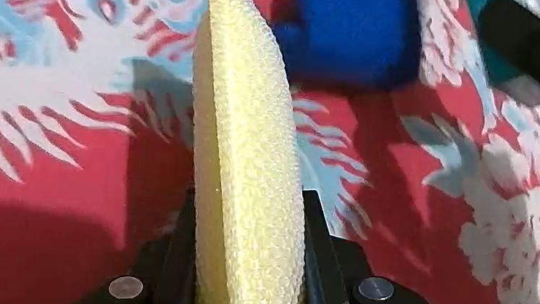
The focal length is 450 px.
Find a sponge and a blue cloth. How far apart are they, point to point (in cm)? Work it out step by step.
Sponge: pixel (248, 174), depth ≈ 8.3 cm
Blue cloth: pixel (352, 33), depth ≈ 17.5 cm
Difference in the image plane ≈ 5.5 cm
Depth difference = 17.5 − 8.3 = 9.2 cm
Distance = √(difference in the image plane² + depth difference²) = √(5.5² + 9.2²) = 10.7 cm
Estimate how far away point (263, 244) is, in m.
0.080
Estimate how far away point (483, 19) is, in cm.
13.4
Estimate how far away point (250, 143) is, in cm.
8.5
